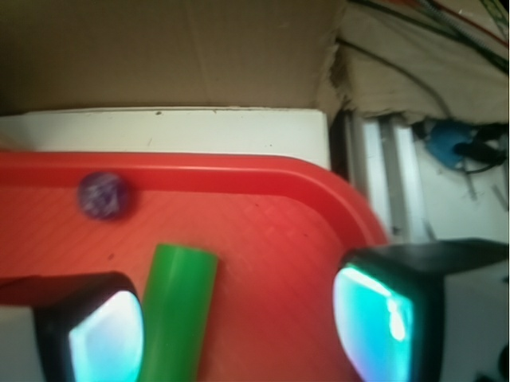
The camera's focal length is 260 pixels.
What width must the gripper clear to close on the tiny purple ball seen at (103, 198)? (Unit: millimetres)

24 millimetres.

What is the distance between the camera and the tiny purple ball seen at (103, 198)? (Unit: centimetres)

12.9 centimetres.

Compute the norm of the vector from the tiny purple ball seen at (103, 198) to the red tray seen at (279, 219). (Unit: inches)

3.6 inches.

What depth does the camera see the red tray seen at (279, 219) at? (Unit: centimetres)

14.5 centimetres.

